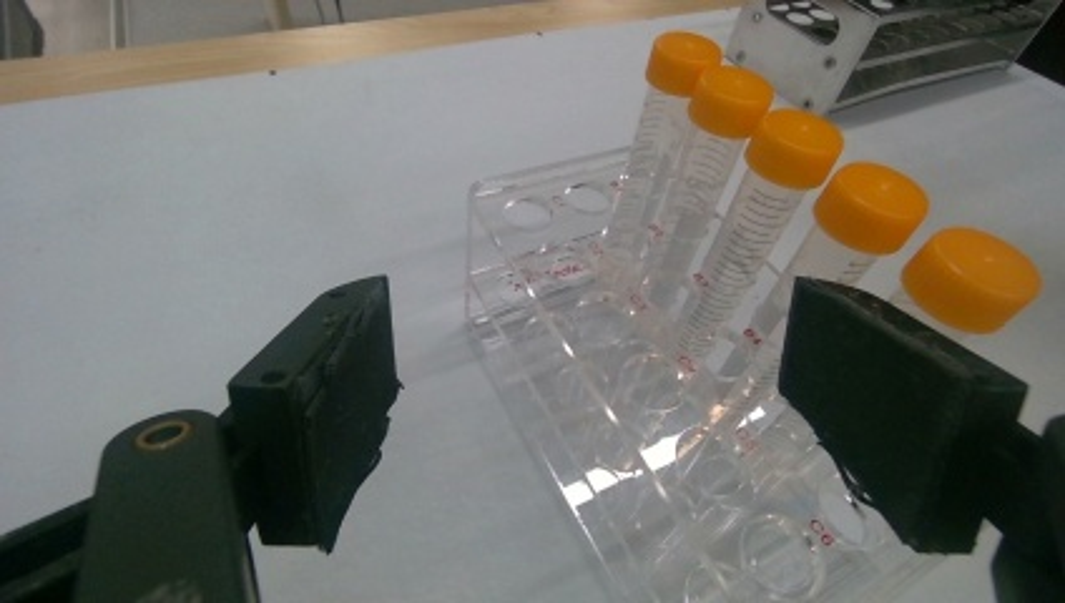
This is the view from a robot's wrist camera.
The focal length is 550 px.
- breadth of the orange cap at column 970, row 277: 0.022 meters.
